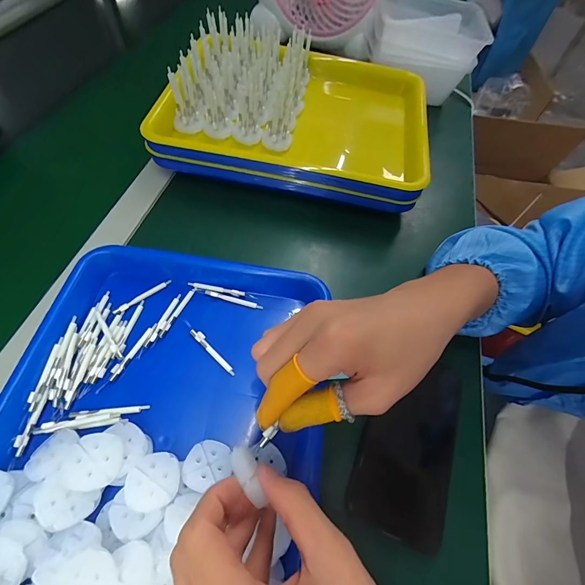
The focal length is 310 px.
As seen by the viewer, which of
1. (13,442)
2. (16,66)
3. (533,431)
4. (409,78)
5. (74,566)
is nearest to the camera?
(74,566)

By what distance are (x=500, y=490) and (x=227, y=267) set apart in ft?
1.16

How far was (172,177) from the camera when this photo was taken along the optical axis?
14.90 inches

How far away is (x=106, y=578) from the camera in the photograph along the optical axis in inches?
7.06

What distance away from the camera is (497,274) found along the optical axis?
25.7 cm

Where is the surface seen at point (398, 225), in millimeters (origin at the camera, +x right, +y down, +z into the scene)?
(134, -85, 396)

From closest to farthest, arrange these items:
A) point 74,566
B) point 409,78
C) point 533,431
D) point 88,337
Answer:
point 74,566 < point 88,337 < point 533,431 < point 409,78

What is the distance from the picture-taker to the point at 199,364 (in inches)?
11.05

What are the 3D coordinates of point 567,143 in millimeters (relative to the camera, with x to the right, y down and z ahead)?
(855, -464, 969)

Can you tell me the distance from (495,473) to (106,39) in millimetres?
1707

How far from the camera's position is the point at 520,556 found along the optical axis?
29.8cm

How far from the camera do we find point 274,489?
0.18m

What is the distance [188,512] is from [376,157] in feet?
1.96

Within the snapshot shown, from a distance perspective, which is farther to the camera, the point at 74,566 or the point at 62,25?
the point at 62,25

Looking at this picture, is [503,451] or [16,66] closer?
[503,451]

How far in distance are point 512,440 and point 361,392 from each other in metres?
0.26

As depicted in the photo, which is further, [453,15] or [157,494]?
[453,15]

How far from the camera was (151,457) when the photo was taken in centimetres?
22.4

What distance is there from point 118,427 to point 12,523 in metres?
0.07

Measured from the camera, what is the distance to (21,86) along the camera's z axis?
1346mm

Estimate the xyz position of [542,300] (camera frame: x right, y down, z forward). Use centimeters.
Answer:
(24.6, 0.8, 30.7)

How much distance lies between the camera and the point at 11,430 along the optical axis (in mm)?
235

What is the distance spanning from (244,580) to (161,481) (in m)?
0.11
